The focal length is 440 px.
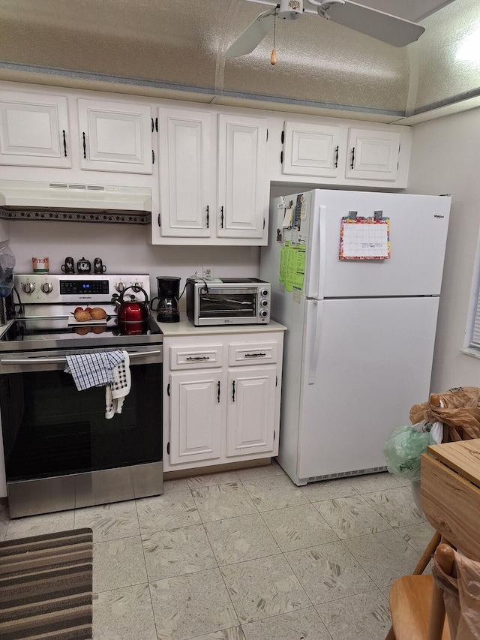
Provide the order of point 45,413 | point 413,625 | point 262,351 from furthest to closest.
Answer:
point 262,351 → point 45,413 → point 413,625

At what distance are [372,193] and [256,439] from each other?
160 centimetres

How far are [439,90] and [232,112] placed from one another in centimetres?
122

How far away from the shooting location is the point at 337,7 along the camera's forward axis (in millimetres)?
1427

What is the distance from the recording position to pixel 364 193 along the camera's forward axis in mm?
2404

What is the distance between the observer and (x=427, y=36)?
259cm

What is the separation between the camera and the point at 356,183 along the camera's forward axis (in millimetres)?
2990

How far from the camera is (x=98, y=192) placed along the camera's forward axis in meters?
2.49

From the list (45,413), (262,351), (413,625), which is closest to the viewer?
(413,625)

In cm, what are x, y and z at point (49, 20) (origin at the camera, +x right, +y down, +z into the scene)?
(-92, -145, 215)

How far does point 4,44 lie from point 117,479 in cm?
229

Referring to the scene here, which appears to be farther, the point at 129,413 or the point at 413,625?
the point at 129,413

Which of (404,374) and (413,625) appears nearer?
(413,625)

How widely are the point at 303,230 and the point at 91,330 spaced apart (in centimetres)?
129

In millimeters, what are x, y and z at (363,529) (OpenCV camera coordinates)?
(646, 1096, 2316)

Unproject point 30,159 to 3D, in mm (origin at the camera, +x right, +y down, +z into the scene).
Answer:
(-1135, -869, 2395)

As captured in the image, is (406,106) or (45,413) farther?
(406,106)

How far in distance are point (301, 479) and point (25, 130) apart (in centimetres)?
251

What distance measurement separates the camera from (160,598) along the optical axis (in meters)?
1.84

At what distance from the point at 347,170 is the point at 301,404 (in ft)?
5.14

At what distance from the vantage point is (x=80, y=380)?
2.16 metres

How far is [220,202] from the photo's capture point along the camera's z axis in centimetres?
277

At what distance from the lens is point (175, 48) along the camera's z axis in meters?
2.36
